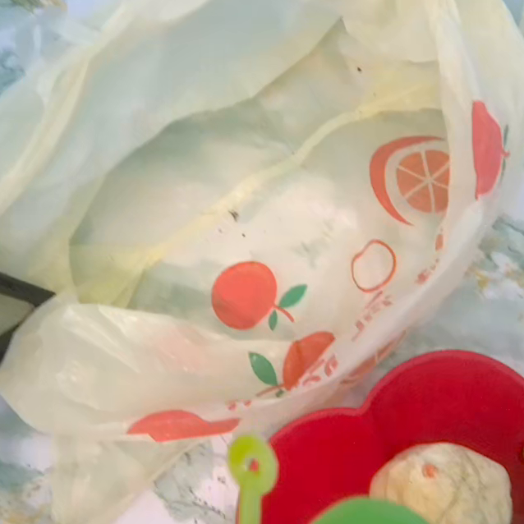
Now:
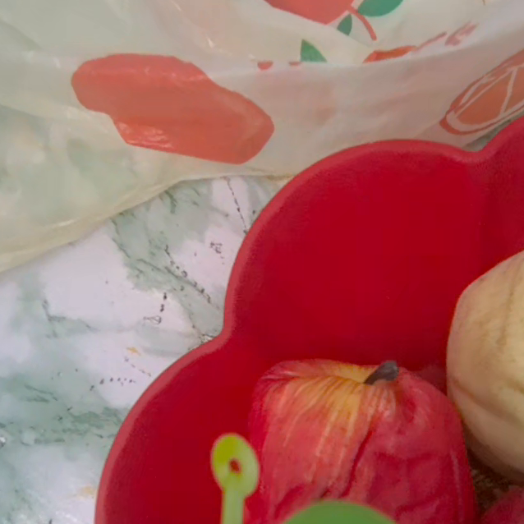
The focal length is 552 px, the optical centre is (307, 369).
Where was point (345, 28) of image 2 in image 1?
[273, 321]
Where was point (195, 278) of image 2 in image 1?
[212, 504]
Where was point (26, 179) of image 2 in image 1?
[91, 468]
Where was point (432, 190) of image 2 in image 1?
[340, 432]
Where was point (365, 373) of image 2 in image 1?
out of view
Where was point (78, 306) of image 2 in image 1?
out of view
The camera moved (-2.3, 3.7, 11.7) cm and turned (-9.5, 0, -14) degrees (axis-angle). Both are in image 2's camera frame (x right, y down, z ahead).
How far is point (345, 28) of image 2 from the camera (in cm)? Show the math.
Same point in image 1: (273, 321)
Lens distortion: small, but non-square pixels can throw off triangulation
Estimated depth ≈ 22.2 cm
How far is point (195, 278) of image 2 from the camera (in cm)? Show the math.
Same point in image 1: (212, 504)
Lens distortion: small, but non-square pixels can throw off triangulation
Estimated depth ≈ 21.0 cm
